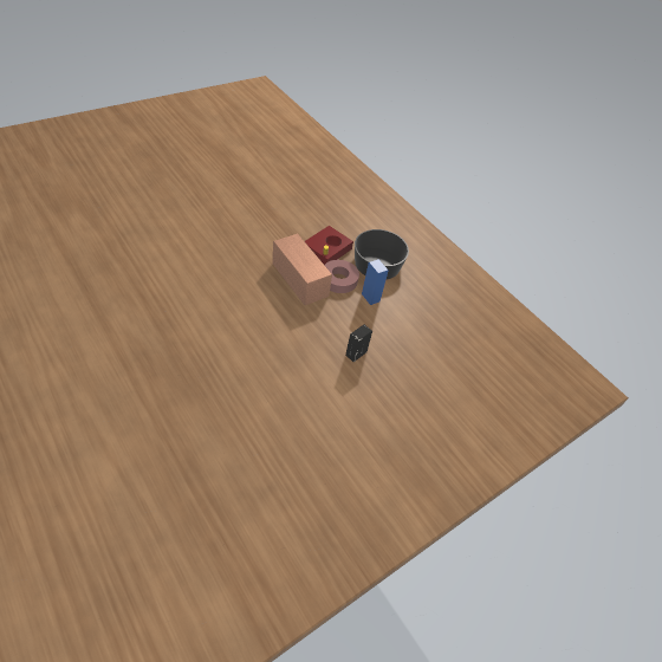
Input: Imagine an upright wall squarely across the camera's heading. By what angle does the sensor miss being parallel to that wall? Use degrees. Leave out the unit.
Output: 49
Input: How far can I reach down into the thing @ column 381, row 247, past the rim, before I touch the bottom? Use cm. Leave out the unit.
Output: 4
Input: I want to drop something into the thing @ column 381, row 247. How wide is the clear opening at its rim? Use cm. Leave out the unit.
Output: 10
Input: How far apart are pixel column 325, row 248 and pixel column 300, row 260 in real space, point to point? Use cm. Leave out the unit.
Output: 8
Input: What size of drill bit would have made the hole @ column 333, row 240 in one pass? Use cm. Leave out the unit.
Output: 3
